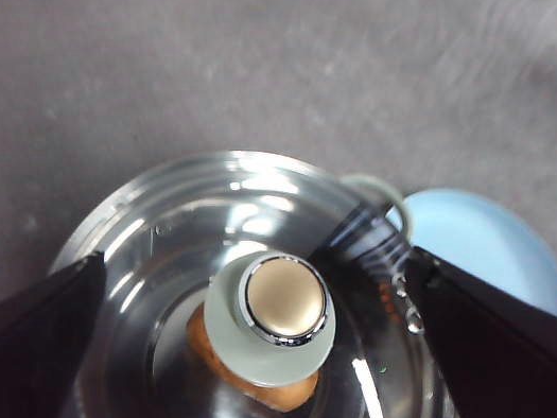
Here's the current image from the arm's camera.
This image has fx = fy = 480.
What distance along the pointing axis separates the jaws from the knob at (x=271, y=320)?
Estimated 3.0 in.

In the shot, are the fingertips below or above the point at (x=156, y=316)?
In the shot, the fingertips are above the point at (x=156, y=316).

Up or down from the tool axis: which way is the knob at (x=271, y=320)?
It's down.

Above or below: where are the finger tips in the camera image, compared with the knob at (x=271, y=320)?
The finger tips appear above the knob at (x=271, y=320) in the camera image.

